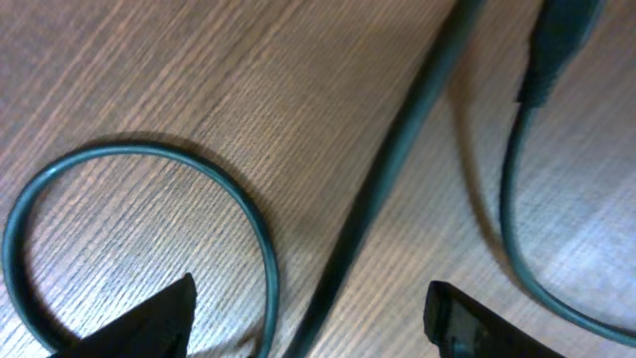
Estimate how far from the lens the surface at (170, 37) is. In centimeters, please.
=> 13.0 cm
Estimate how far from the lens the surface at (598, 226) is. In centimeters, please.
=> 13.7 cm
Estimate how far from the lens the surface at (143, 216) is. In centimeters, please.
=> 13.3 cm
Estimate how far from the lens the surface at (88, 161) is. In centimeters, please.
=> 13.2 cm
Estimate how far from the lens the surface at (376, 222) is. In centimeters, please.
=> 13.5 cm
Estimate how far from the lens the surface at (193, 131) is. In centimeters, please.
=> 13.2 cm
